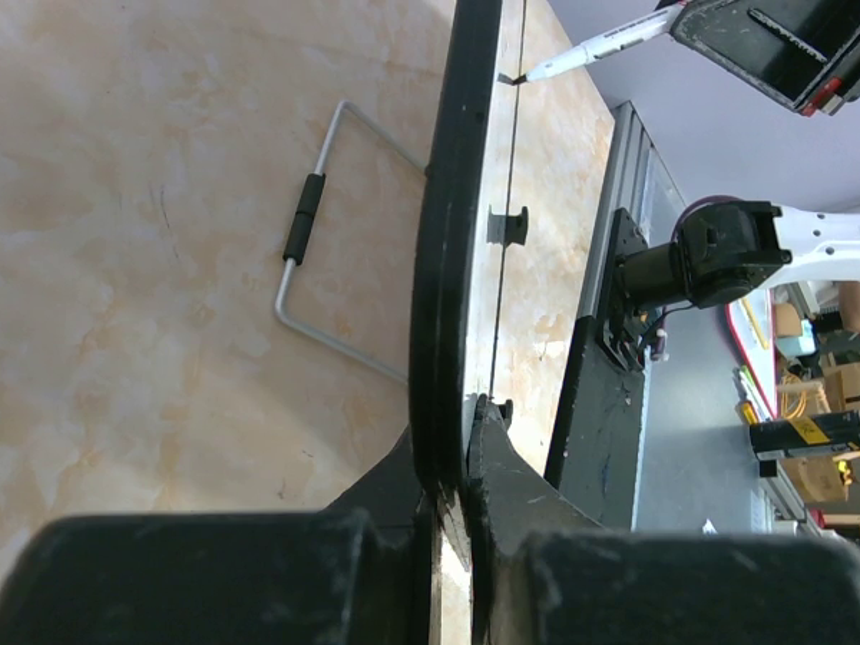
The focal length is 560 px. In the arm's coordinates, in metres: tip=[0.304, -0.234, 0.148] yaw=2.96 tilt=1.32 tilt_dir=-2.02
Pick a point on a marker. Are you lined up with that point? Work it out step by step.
Marker: pixel (654, 25)
Where the gripper would land, going straight down: (228, 462)
Offset right in the picture ≈ 0.097 m
Offset up in the picture ≈ 0.192 m
Picture right, in the arm's axes = (cos(yaw), sin(yaw)) = (cos(2.96), sin(2.96)) = (-0.984, 0.181)
Picture up, in the arm's axes = (-sin(yaw), cos(yaw)) = (-0.181, -0.984)
Move = offset right · picture right + offset up · picture up = 0.097 · (-0.984, 0.181) + 0.192 · (-0.181, -0.984) = (-0.130, -0.171) m
Goal = tip + move = (0.304, -0.234) + (-0.130, -0.171) = (0.174, -0.405) m
Length of the move = √((-0.130)² + (-0.171)²) = 0.215 m
Lined up (within 0.02 m)? 0.215 ≥ 0.02, so no
